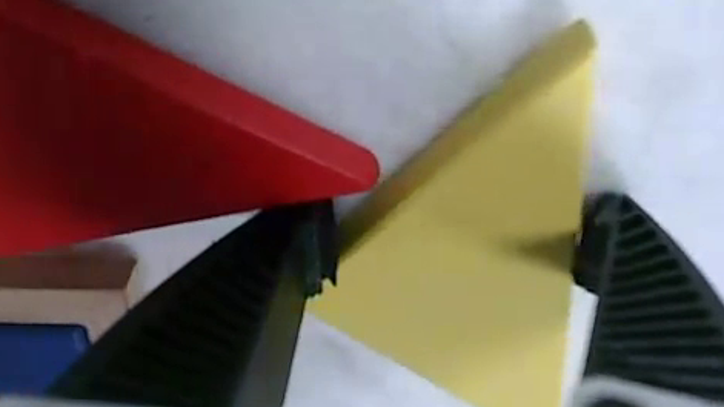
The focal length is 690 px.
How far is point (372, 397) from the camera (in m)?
0.153
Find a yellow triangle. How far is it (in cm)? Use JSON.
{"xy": [454, 281], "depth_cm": 11.9}
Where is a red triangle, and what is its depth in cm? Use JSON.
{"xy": [37, 128], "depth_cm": 10.0}
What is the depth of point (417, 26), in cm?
9.8
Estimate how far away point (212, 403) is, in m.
0.081
